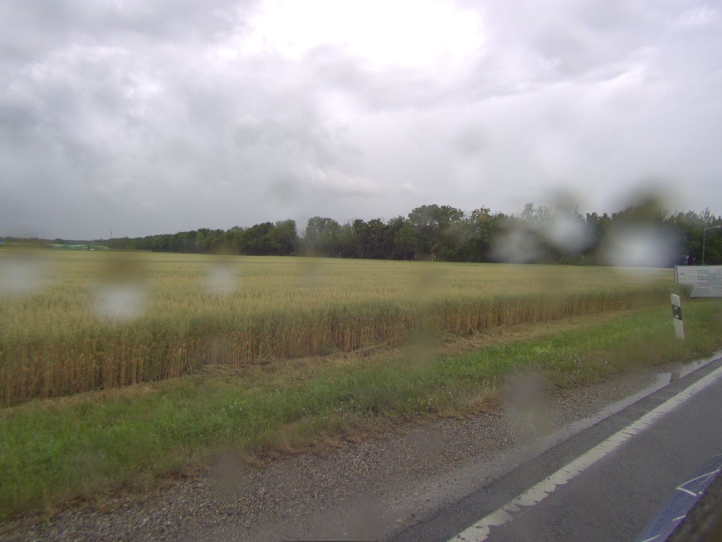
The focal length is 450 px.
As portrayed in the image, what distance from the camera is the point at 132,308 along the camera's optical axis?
7.44 meters

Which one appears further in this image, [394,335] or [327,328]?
[394,335]

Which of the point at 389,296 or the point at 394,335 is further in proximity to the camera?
the point at 389,296

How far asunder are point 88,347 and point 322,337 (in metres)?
4.02

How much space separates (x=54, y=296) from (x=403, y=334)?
278 inches

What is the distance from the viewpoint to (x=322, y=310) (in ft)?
28.1

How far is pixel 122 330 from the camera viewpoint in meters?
6.26

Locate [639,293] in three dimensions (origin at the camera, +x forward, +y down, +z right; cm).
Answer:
(2018, 91, 1194)

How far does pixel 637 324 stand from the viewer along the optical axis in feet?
34.7

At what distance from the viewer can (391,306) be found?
975 cm

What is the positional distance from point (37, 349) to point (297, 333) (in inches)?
159

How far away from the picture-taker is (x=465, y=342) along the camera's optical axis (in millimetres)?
9419

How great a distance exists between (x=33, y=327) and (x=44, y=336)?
0.33 meters

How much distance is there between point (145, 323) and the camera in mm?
6389

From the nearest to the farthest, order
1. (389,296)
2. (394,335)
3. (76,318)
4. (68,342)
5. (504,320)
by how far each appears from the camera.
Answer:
(68,342) < (76,318) < (394,335) < (389,296) < (504,320)

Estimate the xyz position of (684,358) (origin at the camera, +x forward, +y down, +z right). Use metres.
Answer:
(7.67, 1.37, 5.24)

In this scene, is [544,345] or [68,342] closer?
[68,342]

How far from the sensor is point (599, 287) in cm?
1792

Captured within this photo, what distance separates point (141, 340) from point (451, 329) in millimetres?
7290

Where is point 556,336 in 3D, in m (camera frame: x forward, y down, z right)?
(9.38, 1.27, 3.93)

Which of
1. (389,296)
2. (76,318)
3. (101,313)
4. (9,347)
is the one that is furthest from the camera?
(389,296)

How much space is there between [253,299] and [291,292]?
222cm

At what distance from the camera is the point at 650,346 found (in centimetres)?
766
